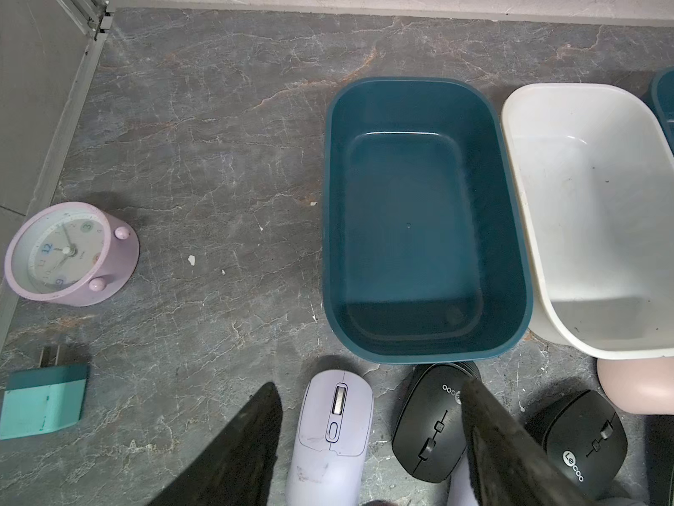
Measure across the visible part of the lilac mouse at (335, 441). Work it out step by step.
Real size ≈ 5.4 cm
Opposite edges: (296, 435), (367, 446)
Size in the image = √((367 − 296)² + (446 − 435)²) = 72 px
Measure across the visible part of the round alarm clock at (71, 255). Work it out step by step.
Real size ≈ 8.5 cm
Opposite edges: (64, 304), (79, 202)
Size in the image = √((79 − 64)² + (304 − 202)²) = 103 px
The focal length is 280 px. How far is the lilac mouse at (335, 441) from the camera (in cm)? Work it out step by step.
Depth = focal length × real size / size in the image = 280 × 5.4 / 72 = 21.0 cm
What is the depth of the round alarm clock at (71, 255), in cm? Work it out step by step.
Depth = focal length × real size / size in the image = 280 × 8.5 / 103 = 23.1 cm
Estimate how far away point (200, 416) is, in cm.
24.2
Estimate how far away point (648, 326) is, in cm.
26.8
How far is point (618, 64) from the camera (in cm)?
39.5
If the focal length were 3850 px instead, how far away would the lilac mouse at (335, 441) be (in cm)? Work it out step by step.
Depth = focal length × real size / size in the image = 3850 × 5.4 / 72 = 288.8 cm
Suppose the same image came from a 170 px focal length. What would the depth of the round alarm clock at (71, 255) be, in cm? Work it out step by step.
Depth = focal length × real size / size in the image = 170 × 8.5 / 103 = 14.0 cm
